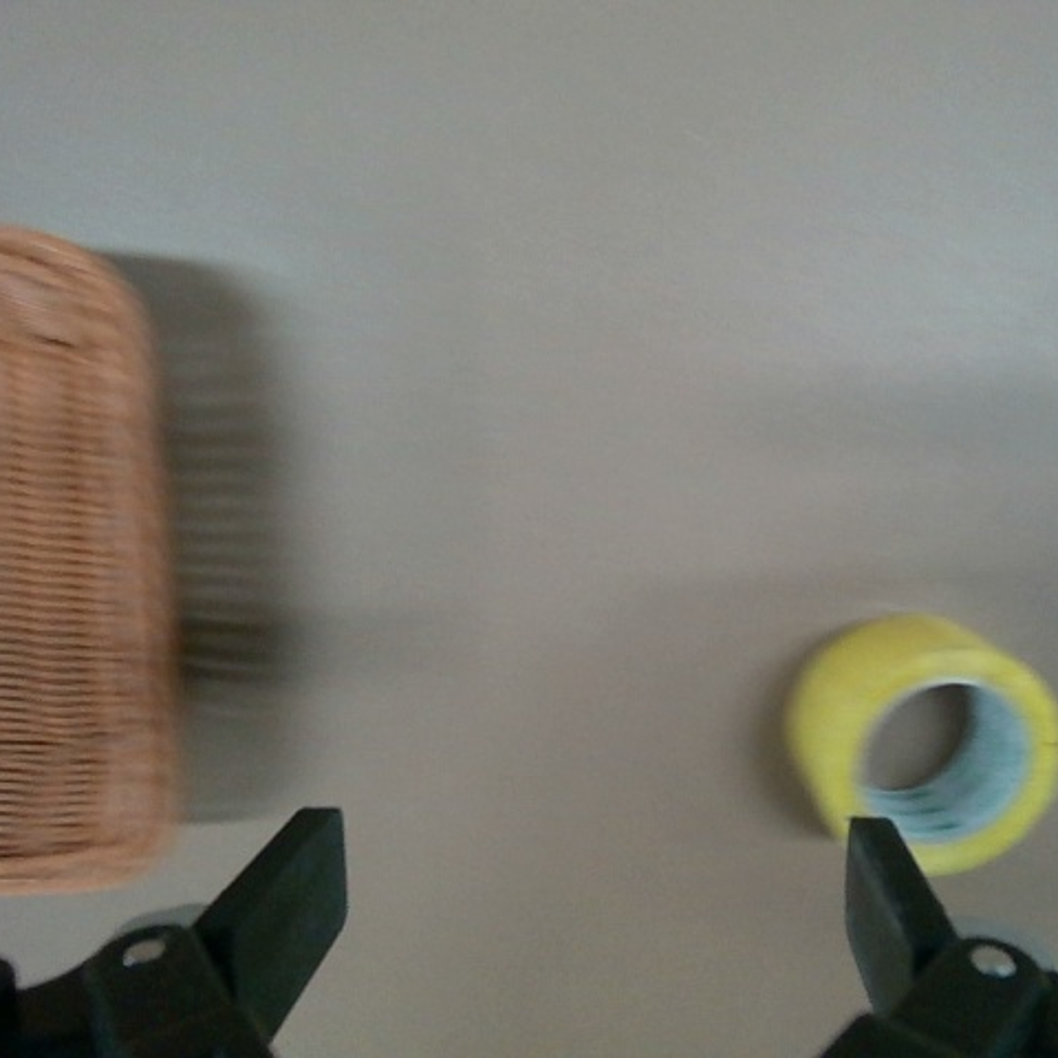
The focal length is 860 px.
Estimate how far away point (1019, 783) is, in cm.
37.9
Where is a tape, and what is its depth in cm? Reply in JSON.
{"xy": [999, 783], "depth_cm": 39.0}
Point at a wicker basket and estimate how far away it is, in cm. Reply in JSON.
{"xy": [58, 770], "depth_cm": 35.9}
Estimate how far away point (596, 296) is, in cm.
35.8
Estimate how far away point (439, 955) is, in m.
0.408
